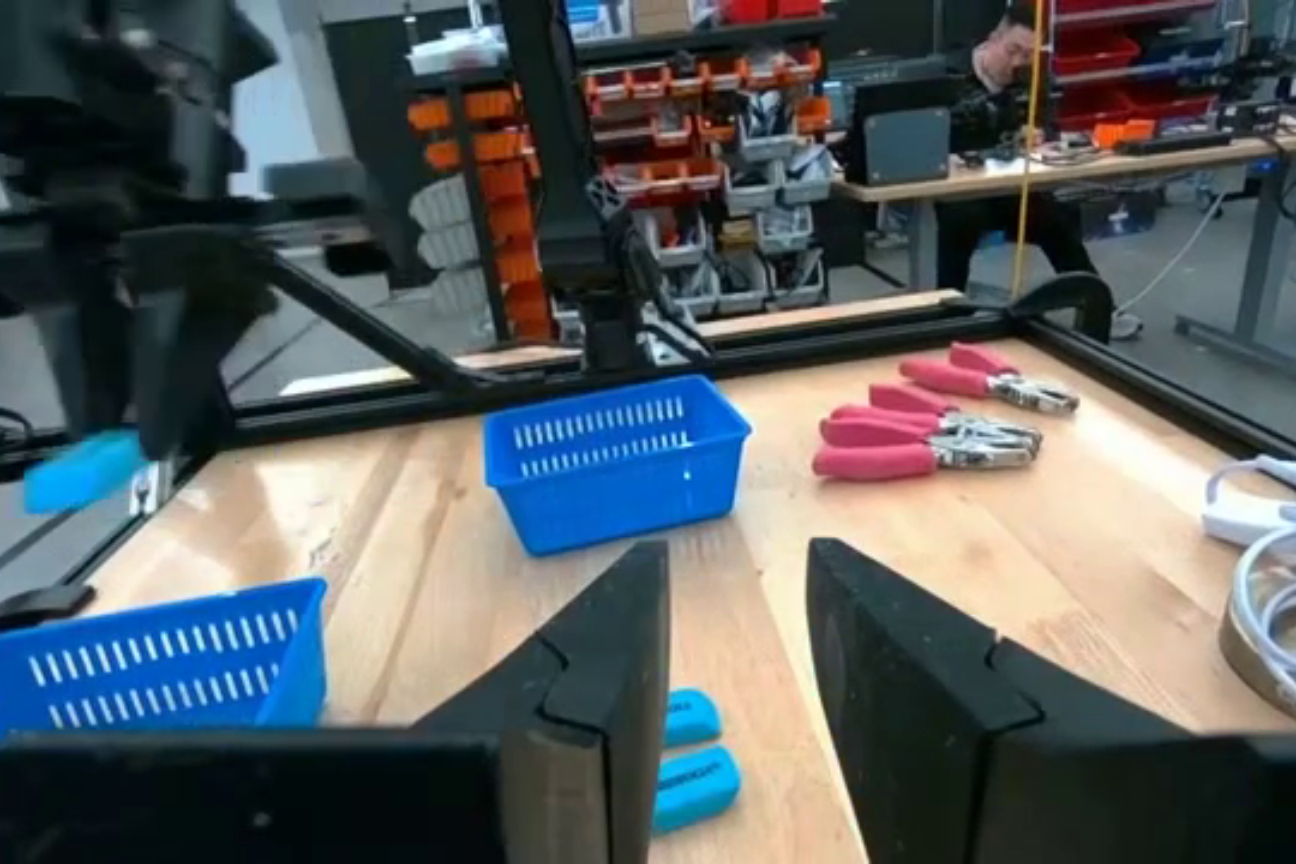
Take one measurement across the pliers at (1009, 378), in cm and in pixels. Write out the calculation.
Real size ≈ 12.2 cm
Edge pixels: (909, 358), (1071, 391)
Apparent size = √((1071 - 909)² + (391 - 358)²) = 165 px
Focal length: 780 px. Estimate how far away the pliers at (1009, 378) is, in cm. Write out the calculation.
Depth = focal length × real size / apparent size = 780 × 12.2 / 165 = 57.7 cm
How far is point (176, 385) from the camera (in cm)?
27.0
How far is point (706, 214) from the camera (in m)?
2.239
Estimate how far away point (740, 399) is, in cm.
64.8
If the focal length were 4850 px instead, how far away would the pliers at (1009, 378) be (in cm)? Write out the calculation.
Depth = focal length × real size / apparent size = 4850 × 12.2 / 165 = 358.6 cm
